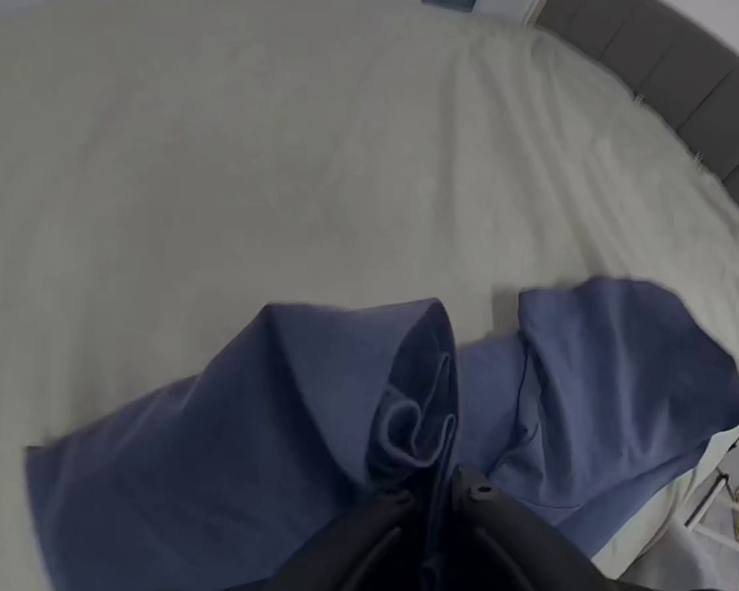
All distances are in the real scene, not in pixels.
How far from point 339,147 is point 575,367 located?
0.825 ft

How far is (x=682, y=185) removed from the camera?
0.490 m

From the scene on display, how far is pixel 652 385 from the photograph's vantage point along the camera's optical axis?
0.199m

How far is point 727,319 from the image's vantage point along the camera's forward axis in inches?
13.24

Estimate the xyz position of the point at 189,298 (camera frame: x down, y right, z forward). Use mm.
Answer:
(1, -105, 208)

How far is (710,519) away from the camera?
0.651m

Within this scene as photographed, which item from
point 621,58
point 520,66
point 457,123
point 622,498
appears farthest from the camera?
point 621,58

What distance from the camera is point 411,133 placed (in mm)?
346

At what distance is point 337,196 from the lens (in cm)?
27.7

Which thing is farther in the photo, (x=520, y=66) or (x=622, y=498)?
(x=520, y=66)

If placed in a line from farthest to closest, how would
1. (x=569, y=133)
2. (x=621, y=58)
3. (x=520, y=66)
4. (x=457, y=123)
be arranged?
(x=621, y=58) > (x=520, y=66) > (x=569, y=133) > (x=457, y=123)

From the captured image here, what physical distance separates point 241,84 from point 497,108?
307 mm

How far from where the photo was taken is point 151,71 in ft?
1.082

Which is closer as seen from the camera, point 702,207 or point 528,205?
point 528,205

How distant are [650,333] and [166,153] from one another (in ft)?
1.270

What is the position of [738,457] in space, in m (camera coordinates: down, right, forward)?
(0.559, 1.238, 0.780)

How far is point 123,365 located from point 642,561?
1.352 feet

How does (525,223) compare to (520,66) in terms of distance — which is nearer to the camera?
(525,223)

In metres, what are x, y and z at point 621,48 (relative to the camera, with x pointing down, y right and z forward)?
(-0.639, 0.591, 0.668)

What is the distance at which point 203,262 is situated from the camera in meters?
0.223

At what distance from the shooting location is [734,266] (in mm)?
413

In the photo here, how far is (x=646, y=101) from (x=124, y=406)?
102.2 centimetres

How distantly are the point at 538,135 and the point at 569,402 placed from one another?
0.365 metres
